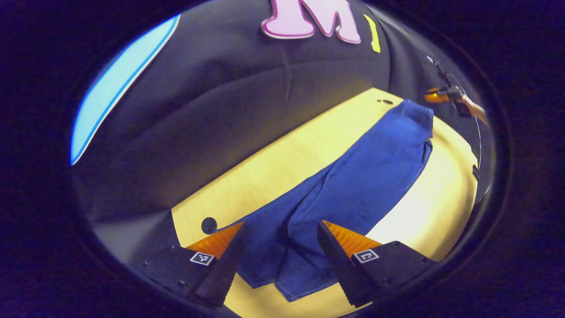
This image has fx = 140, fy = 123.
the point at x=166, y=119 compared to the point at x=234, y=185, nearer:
the point at x=166, y=119
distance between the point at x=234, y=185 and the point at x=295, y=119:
26 cm
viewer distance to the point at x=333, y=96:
39 cm
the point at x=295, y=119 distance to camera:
38 cm
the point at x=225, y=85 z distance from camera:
20 cm
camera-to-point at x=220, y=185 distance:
36 cm
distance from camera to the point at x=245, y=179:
36 cm
